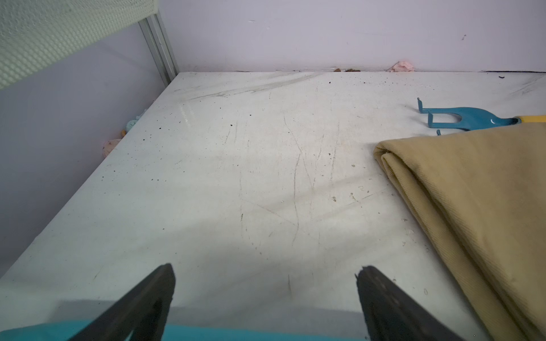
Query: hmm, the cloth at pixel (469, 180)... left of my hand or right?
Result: right
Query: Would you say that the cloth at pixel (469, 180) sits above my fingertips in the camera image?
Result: yes
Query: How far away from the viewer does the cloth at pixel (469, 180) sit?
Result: 17.4 centimetres
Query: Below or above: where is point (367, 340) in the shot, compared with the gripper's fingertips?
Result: below
